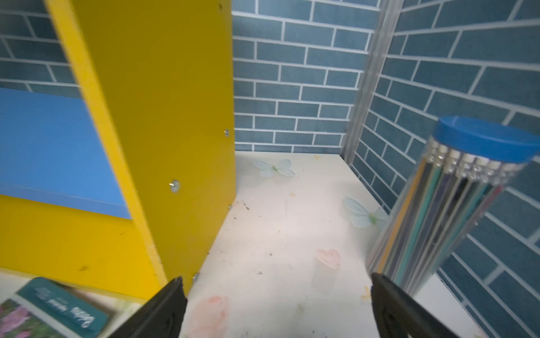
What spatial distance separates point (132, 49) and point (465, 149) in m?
0.253

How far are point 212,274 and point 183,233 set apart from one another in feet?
0.285

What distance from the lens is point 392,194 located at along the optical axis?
439 mm

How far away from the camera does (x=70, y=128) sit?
23.8cm

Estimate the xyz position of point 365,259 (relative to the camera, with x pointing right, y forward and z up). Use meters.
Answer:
(0.145, 0.295, -0.122)

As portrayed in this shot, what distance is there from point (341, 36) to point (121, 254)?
22.76 inches

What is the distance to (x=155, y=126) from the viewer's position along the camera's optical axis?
5.52 inches

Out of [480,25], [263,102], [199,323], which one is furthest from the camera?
[263,102]

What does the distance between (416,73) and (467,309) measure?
38.8 cm

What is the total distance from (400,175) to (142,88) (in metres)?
0.473

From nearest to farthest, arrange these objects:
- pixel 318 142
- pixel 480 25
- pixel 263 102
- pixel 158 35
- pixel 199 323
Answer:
pixel 158 35, pixel 199 323, pixel 480 25, pixel 263 102, pixel 318 142

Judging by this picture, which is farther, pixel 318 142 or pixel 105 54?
pixel 318 142

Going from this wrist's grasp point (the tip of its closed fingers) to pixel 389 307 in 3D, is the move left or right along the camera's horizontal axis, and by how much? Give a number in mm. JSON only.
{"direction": "right", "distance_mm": 47}

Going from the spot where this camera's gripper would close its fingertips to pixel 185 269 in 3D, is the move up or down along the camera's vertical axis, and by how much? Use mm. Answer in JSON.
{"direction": "down", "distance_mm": 48}

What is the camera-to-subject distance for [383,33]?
447mm

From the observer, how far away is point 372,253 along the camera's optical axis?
10.70 inches

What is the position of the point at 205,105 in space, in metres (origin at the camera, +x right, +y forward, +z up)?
(-0.073, 0.207, 0.071)

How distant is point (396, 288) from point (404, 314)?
13mm

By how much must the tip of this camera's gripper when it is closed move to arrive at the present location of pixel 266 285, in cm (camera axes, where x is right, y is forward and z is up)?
(-0.8, 15.2, -8.4)

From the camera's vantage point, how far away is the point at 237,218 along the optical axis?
1.109ft

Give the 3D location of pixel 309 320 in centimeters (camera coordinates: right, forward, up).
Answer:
(4.2, 22.0, -15.7)

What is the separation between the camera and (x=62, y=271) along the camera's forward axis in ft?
0.769

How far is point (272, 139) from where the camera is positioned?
0.566m

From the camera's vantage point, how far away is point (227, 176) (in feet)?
1.024

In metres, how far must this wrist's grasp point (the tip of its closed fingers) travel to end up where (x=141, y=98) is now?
0.133

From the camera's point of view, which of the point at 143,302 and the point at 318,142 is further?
the point at 318,142

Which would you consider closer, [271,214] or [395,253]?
[395,253]
